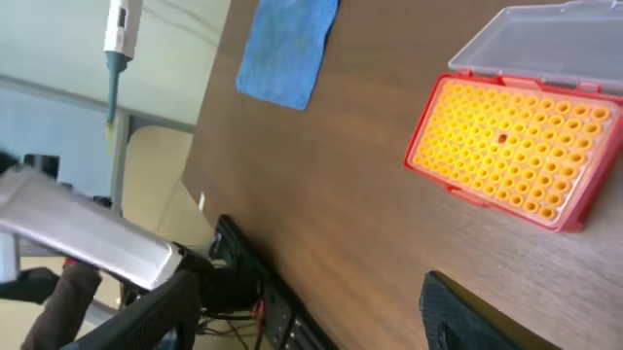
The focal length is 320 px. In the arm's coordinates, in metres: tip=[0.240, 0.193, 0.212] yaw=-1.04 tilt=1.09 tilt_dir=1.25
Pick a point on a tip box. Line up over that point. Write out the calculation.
Tip box: pixel (511, 146)
Where the gripper would land: (546, 268)
Error right in the picture ~ 0.004 m
Error up in the picture ~ 0.082 m
Picture right, in the arm's axes = (cos(yaw), sin(yaw)) = (cos(-1.04), sin(-1.04)) = (0.506, -0.862)
Picture up, in the arm's axes = (-sin(yaw), cos(yaw)) = (0.862, 0.506)
Move = error right * picture right + error up * picture up = 0.004 * (0.506, -0.862) + 0.082 * (0.862, 0.506) = (0.073, 0.038) m
Goal = tip + move = (0.240, 0.193) + (0.073, 0.038) = (0.313, 0.231) m
Distance to move = sqrt(0.073**2 + 0.038**2) = 0.082 m
Lined up before the move (within 0.02 m)? 0.082 >= 0.02, so no
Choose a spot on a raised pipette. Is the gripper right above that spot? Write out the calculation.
Raised pipette: pixel (120, 35)
Where the gripper would land: (546, 268)
Error right in the picture ~ -0.325 m
Error up in the picture ~ 0.256 m
Picture right, in the arm's axes = (cos(yaw), sin(yaw)) = (cos(-1.04), sin(-1.04)) = (0.506, -0.862)
Picture up, in the arm's axes = (-sin(yaw), cos(yaw)) = (0.862, 0.506)
Move = error right * picture right + error up * picture up = -0.325 * (0.506, -0.862) + 0.256 * (0.862, 0.506) = (0.056, 0.410) m
Goal = tip + move = (0.240, 0.193) + (0.056, 0.410) = (0.296, 0.603) m
Distance to move = sqrt(0.056**2 + 0.410**2) = 0.414 m
Lined up (within 0.02 m)? 0.414 >= 0.02, so no
